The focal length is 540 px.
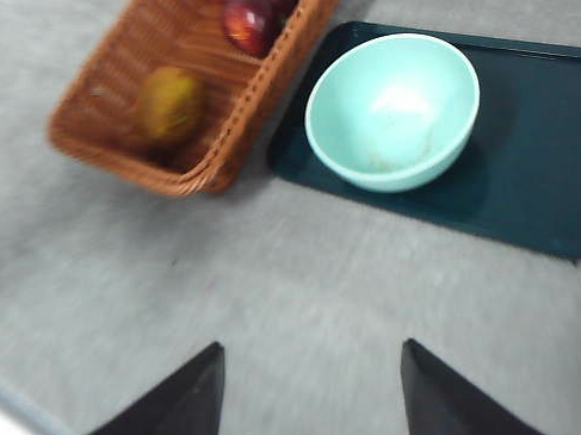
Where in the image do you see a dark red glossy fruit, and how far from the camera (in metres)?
[255, 16], 0.453 metres

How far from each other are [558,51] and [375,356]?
26.4cm

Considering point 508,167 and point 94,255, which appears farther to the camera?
point 94,255

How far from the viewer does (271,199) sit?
44.2 centimetres

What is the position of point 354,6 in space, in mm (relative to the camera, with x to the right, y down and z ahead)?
(60, -195, 501)

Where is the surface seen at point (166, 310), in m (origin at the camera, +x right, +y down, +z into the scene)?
(-0.098, 0.074, 0.430)

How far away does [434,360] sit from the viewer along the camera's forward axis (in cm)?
10.8

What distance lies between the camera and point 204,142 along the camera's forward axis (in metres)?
0.484

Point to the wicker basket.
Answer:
[135, 88]

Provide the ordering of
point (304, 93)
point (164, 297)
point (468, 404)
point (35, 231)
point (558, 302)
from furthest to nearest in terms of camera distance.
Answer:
point (35, 231)
point (304, 93)
point (164, 297)
point (558, 302)
point (468, 404)

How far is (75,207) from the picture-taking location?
1.687 ft

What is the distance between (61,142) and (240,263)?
0.190 metres

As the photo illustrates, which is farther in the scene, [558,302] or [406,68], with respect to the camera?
[406,68]

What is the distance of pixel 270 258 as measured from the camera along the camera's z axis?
418 mm

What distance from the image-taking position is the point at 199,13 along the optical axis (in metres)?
0.562

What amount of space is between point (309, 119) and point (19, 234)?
1.042 ft

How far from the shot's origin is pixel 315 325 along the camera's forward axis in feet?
1.249

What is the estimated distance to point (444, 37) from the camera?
1.461 ft

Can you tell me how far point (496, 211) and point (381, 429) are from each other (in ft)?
0.544
